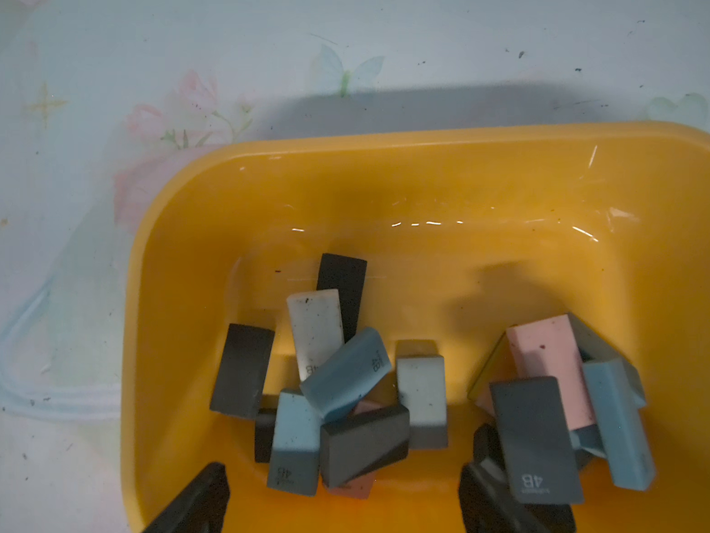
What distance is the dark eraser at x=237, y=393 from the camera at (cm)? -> 16
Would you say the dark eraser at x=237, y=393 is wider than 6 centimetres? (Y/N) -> N.
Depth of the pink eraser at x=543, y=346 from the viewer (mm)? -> 136
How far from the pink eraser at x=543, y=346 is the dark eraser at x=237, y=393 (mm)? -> 148
